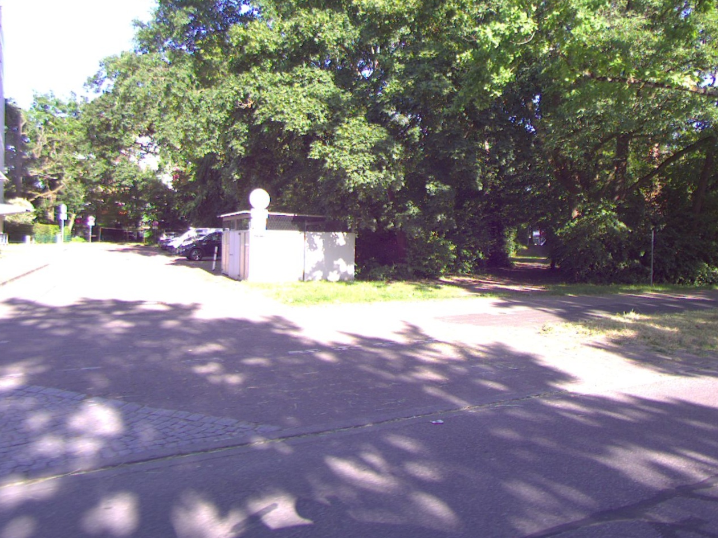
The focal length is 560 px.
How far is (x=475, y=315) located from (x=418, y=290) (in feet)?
11.9

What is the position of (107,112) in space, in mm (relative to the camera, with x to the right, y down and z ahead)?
(-23709, -14194, 52769)

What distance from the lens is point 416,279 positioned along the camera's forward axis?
59.5ft

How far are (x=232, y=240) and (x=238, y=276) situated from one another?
8.14ft

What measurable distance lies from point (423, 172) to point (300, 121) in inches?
158

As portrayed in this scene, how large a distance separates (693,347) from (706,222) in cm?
1732

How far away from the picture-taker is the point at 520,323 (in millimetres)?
10127

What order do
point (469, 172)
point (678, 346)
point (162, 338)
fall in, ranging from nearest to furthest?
1. point (162, 338)
2. point (678, 346)
3. point (469, 172)

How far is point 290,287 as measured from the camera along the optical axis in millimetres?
14079

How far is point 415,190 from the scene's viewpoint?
18347mm

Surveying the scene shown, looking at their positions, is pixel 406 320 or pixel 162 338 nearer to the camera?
pixel 162 338

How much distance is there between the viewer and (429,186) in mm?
16943

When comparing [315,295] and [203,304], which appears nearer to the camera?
[203,304]

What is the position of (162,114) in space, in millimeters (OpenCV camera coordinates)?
(-9785, -7415, 27764)

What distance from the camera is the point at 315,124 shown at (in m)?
16.4

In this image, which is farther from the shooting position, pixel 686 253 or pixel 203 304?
pixel 686 253

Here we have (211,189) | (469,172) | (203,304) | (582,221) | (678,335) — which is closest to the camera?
(678,335)

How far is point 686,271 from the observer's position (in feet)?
75.6

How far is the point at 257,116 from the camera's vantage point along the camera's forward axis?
56.3ft

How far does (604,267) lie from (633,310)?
1239 cm

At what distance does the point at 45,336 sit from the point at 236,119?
12201 mm

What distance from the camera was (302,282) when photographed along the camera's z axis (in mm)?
14846

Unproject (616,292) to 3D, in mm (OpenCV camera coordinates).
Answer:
(7096, 625, 15337)
